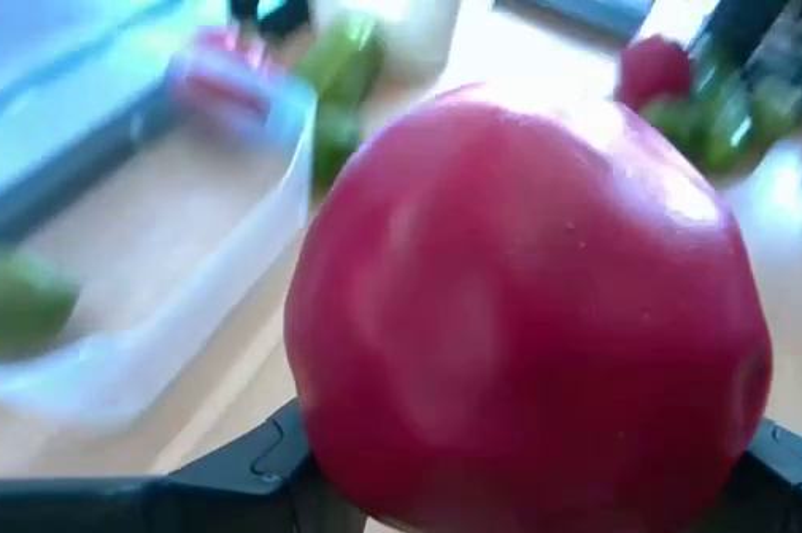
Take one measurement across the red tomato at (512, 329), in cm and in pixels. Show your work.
Actual size: about 6.4 cm
Edges: (288, 302), (769, 361)
Size in pixels = sqrt((769 - 288)^2 + (361 - 302)^2) = 485 px
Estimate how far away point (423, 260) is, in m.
0.06
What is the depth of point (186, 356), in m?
0.27
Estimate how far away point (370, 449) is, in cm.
6.2
